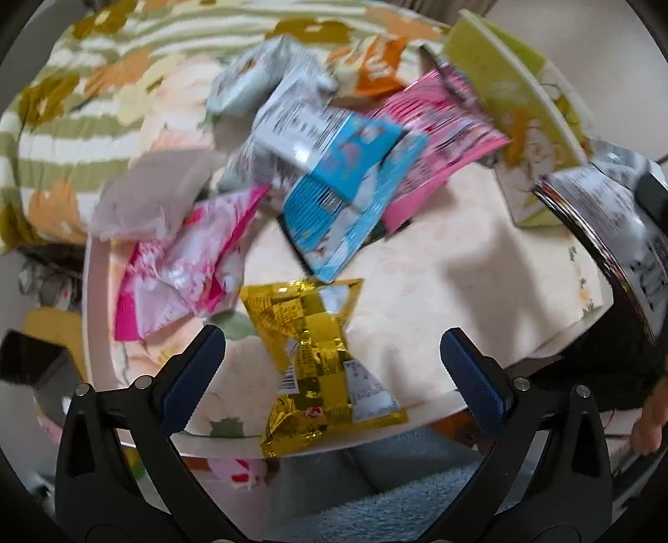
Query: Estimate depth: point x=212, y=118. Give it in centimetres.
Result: 20.9 cm, roughly.
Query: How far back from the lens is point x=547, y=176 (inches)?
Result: Roughly 7.3 in from the viewpoint.
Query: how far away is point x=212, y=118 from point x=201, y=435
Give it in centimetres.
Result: 27.4 cm or so.
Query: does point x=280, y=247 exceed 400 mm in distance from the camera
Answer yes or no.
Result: No
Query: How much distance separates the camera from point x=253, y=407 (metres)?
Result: Maybe 0.149 m.
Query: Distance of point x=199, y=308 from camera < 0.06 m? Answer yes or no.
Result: No
